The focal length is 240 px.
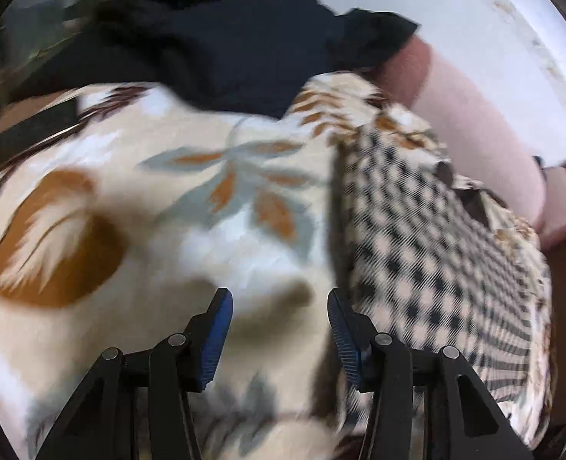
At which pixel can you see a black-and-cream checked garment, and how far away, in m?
[429, 244], 0.191 m

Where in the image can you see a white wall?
(475,33)

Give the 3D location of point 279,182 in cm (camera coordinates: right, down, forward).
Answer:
(-0.3, -4.0, 19.7)

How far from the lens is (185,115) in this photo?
0.211 metres

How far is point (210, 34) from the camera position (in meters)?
0.170

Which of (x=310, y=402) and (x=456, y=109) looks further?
(x=456, y=109)

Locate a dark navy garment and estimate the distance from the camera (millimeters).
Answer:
(225,44), 181 millimeters

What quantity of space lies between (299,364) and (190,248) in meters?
0.100

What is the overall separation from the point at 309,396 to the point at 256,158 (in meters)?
0.190

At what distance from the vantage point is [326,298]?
0.151 m

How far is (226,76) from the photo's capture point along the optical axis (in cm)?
19.8

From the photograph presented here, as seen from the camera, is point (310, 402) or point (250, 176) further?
point (250, 176)

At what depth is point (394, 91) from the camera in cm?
40.1

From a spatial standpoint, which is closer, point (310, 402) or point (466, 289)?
point (310, 402)

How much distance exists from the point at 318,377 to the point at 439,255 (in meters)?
0.154

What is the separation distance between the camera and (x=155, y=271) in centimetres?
13.0

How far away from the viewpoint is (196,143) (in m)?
0.193

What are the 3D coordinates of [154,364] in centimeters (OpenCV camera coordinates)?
(-4.4, 4.6, 6.3)

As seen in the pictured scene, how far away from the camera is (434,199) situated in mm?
250

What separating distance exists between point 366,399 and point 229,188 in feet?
0.592
